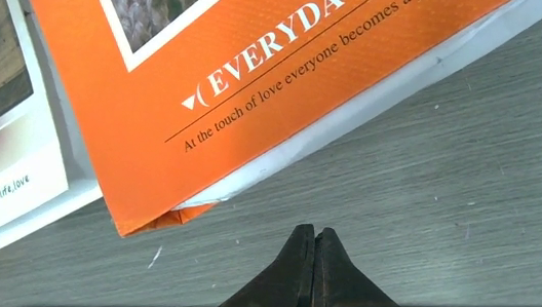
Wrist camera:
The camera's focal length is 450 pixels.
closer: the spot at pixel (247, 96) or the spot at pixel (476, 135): spot at pixel (247, 96)
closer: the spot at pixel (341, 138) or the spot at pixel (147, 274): spot at pixel (341, 138)
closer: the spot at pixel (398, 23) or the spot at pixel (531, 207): spot at pixel (398, 23)
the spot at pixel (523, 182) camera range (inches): 9.8
